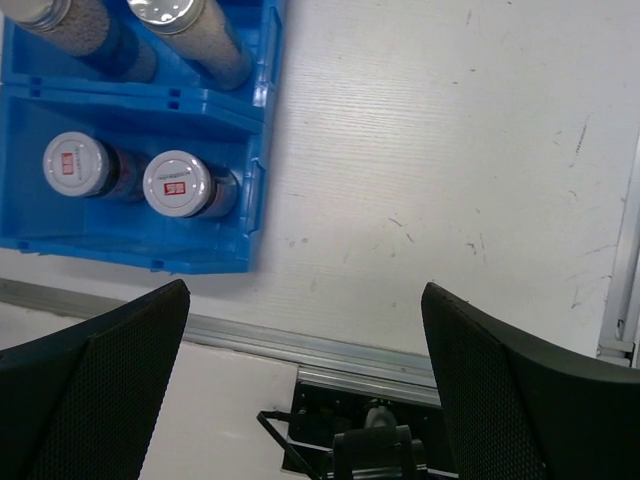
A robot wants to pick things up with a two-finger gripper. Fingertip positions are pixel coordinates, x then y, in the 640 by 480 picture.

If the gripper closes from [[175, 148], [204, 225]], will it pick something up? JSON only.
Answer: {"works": true}

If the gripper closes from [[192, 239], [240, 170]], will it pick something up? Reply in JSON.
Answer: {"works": false, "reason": "slips"}

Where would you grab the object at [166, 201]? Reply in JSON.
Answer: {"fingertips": [[181, 227], [197, 145]]}

